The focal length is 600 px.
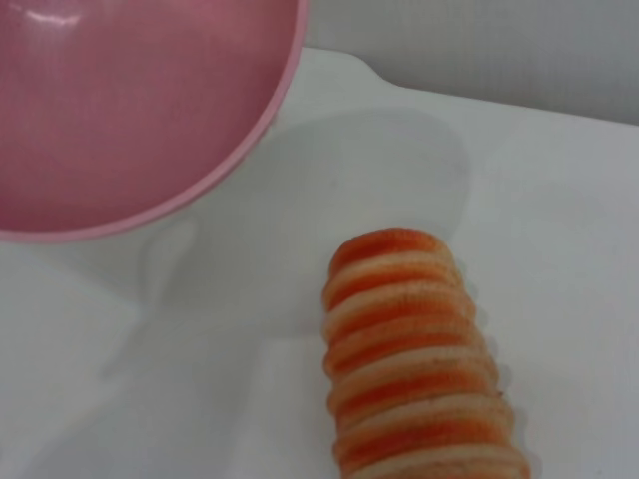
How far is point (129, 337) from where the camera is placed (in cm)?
30.5

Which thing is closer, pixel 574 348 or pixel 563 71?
pixel 574 348

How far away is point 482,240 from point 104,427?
0.200 m

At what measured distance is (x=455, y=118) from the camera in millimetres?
355

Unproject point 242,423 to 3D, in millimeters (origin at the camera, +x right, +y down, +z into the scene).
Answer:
(-38, 82, 272)

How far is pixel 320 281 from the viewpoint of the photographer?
1.004 feet

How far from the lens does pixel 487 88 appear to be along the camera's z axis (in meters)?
0.386

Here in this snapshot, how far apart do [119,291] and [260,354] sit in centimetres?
9.0

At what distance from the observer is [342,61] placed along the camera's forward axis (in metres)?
0.408

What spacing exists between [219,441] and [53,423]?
0.079 m

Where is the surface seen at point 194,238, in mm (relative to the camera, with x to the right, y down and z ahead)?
(-73, -2, 335)

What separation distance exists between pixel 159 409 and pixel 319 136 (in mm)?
181

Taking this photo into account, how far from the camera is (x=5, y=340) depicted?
0.314m

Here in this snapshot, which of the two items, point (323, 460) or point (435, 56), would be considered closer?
point (323, 460)

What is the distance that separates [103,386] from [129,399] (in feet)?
0.053

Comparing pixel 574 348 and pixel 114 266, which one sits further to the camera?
pixel 114 266

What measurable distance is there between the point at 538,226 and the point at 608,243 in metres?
0.032

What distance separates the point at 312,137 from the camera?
0.367 meters

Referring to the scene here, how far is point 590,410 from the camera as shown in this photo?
9.65 inches

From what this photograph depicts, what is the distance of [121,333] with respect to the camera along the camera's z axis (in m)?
0.307

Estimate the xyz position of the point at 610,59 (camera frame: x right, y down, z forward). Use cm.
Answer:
(15.3, -9.8, 32.9)
